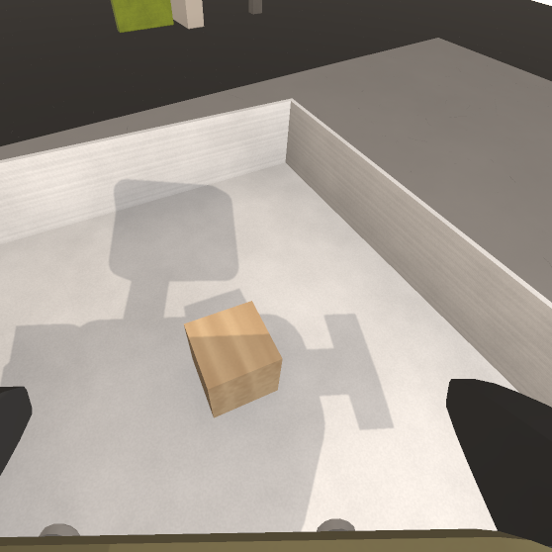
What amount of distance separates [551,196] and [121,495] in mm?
296

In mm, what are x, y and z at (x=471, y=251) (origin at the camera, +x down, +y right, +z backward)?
(-10, 78, -145)

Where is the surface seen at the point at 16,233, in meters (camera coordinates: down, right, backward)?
(-0.021, -0.132, -0.185)

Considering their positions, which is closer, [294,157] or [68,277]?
[68,277]

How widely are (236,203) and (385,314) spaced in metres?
0.11

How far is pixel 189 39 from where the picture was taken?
7.475ft

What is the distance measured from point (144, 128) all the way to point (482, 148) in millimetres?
257

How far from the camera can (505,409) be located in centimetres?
7.1

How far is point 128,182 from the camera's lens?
197 millimetres

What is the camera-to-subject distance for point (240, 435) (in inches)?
5.20

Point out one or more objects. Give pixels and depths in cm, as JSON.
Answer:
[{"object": "cube", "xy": [233, 357], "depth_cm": 12.3}, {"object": "tray", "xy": [318, 288], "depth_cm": 17.8}]

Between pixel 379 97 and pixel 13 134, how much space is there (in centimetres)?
168.3

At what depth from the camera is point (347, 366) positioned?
5.99 inches

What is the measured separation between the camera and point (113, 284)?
0.17 meters

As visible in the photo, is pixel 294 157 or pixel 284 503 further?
pixel 294 157

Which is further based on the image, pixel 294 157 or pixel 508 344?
pixel 294 157

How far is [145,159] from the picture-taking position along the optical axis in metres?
0.19

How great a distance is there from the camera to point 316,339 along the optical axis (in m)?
0.16
